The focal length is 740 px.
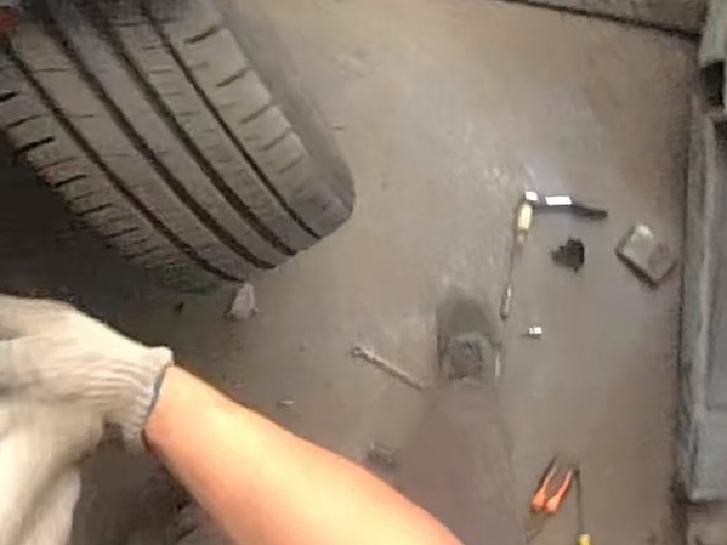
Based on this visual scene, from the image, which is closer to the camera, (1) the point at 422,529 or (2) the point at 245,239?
(1) the point at 422,529

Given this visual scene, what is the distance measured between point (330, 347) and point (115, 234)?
67.3 centimetres

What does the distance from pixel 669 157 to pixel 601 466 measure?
547 mm

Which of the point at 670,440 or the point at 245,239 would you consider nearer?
the point at 245,239

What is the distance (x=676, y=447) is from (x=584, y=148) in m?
0.520

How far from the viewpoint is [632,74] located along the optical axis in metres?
1.141

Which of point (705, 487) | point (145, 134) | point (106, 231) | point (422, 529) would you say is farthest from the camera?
point (705, 487)

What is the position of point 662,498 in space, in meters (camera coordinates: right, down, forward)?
(0.510, 0.387, 1.218)

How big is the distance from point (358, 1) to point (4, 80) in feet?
2.549

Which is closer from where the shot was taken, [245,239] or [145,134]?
[145,134]

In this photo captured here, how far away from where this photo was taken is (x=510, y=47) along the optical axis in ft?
3.943

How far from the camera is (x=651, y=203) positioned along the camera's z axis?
3.812ft

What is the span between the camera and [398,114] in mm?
1260

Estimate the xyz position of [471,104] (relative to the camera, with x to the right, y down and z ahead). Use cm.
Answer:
(18.3, -27.8, 122.3)

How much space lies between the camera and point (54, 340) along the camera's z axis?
490 mm

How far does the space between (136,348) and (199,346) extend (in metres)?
0.801

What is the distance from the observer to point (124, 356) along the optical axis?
0.489m

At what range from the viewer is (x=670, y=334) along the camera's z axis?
1.186m

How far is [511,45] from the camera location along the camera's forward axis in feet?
3.941

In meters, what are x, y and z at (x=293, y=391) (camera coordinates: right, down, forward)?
(-0.116, 0.208, 1.330)

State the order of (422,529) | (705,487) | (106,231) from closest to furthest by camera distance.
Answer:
1. (422,529)
2. (106,231)
3. (705,487)

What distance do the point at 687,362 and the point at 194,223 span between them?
844 millimetres

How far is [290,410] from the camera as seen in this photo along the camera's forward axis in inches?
52.79
